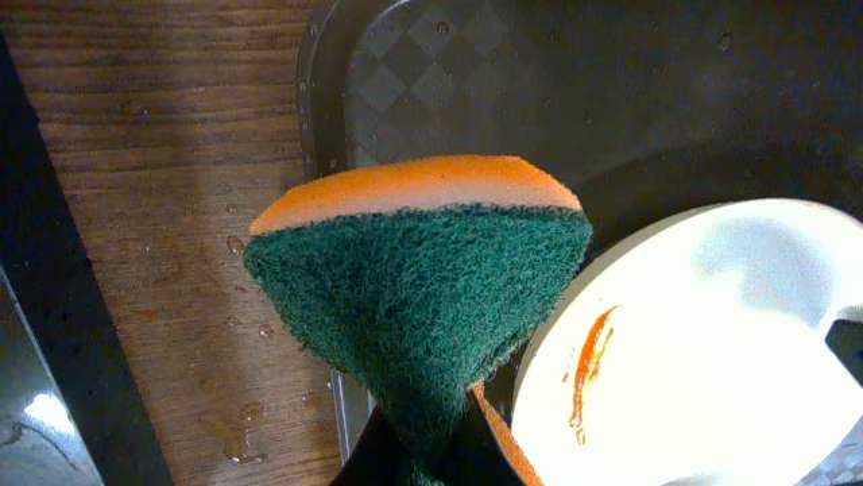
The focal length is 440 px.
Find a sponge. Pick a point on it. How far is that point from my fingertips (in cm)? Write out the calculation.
Where the fingertips would meet: pixel (427, 399), depth ≈ 9.5 cm
Sponge: pixel (420, 282), depth ≈ 6.6 cm
Forward = object depth - fingertip depth = 6.6 - 9.5 = -2.9 cm
Right of the fingertips ≈ -0.1 cm
Down from the fingertips ≈ -2.8 cm
Straight-line distance = sqrt(forward^2 + right^2 + down^2) = sqrt((-2.9)^2 + (-0.1)^2 + (-2.8)^2) = 4.0 cm
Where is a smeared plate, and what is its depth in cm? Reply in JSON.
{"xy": [701, 353], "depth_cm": 21.6}
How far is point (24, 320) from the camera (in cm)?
11.6
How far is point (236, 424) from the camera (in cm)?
18.9
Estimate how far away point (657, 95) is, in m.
0.17
